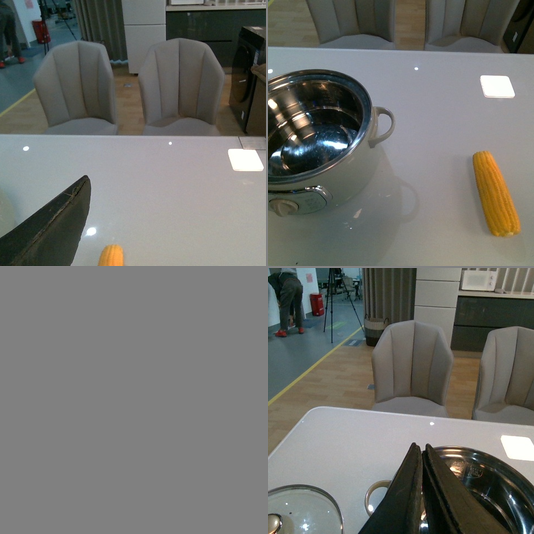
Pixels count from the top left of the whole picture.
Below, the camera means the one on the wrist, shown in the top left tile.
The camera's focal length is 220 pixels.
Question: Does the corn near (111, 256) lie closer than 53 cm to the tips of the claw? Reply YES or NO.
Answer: YES.

